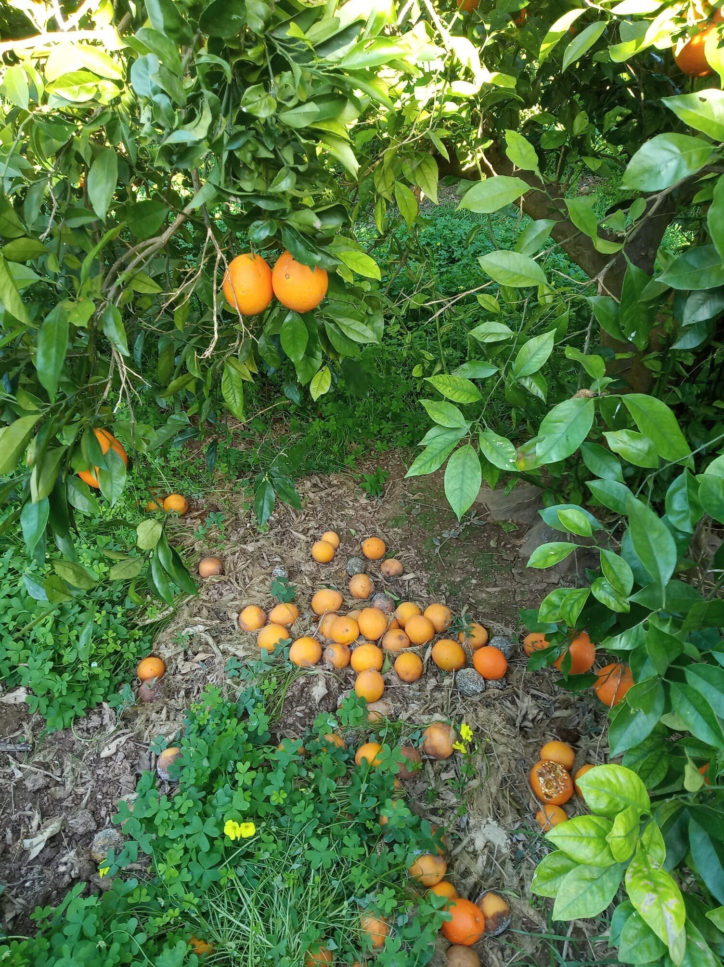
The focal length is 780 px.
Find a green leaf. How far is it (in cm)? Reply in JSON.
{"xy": [665, 162], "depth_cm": 74.6}
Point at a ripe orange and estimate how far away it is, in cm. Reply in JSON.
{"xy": [104, 449], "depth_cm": 100.8}
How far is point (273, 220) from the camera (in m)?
0.895
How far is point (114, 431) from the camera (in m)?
1.037
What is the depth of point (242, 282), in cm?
100.1
